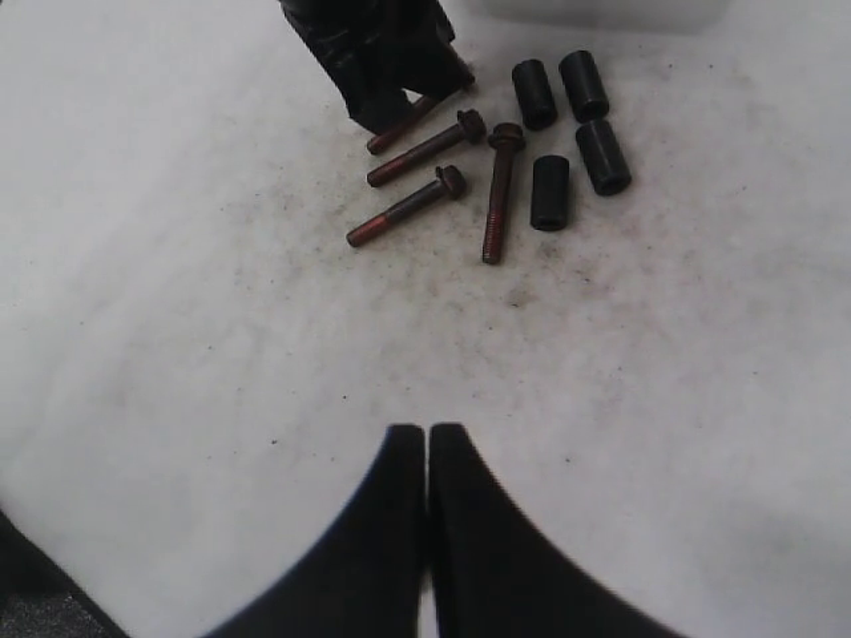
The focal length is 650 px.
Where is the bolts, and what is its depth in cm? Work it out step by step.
Position in the image: (499, 193)
Endpoints: (497, 263), (508, 124)
Apparent size = √((508 − 497)² + (263 − 124)²) = 139 px
Real size ≈ 7.3 cm
Distance = focal length × real size / apparent size = 650 × 7.3 / 139 = 34.1 cm
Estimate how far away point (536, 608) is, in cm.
6.4
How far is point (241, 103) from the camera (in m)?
0.458
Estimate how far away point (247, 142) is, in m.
0.441
